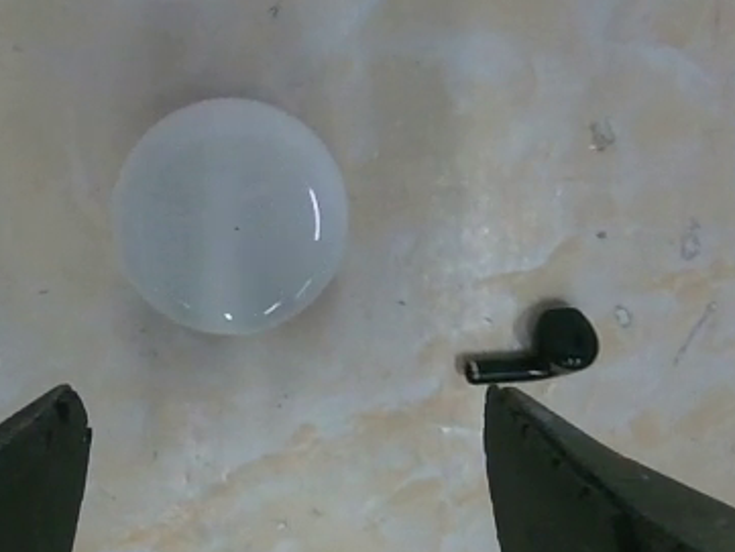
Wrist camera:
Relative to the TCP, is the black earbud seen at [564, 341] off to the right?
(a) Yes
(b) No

a

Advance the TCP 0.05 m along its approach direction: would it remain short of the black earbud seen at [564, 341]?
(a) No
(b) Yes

a

